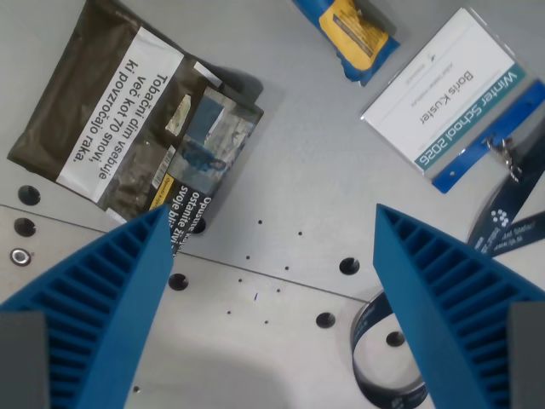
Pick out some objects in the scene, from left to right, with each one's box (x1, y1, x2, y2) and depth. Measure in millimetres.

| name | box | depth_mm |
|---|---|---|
| brown tobacco pouch | [9, 0, 221, 217] | 389 |
| blue yellow snack wrapper | [293, 0, 399, 85] | 350 |
| dark blue lanyard | [351, 292, 427, 409] | 459 |
| dark blue lanyard | [468, 133, 545, 256] | 437 |

